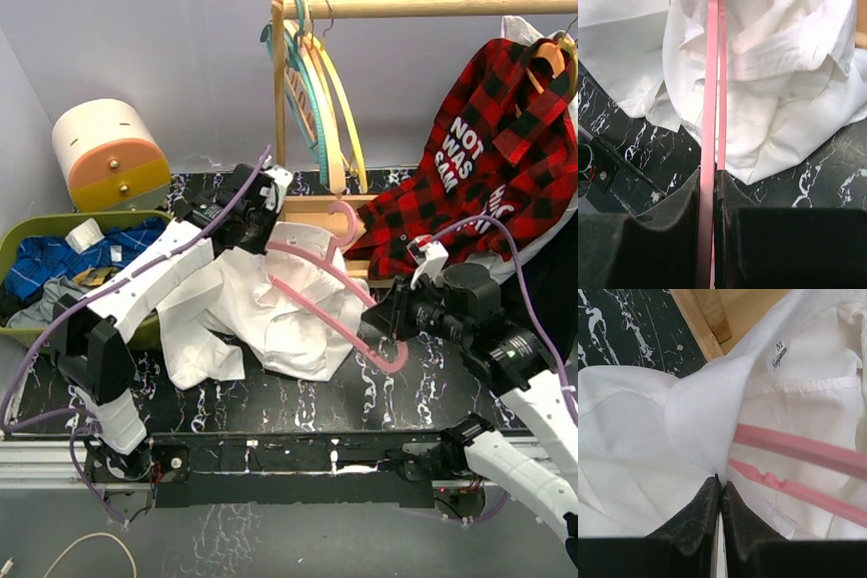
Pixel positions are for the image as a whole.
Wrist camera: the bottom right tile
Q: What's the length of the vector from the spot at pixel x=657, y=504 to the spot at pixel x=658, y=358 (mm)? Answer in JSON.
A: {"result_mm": 160}
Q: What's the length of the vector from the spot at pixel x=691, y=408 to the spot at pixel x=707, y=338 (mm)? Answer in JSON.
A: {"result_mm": 148}
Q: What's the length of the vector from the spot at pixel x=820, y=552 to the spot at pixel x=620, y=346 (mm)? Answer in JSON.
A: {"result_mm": 342}
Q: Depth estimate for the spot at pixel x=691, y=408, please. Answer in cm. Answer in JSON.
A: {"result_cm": 14.1}
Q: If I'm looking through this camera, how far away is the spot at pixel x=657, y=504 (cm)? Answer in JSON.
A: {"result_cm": 26.2}
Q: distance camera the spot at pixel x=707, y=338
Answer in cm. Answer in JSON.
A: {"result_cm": 27.0}
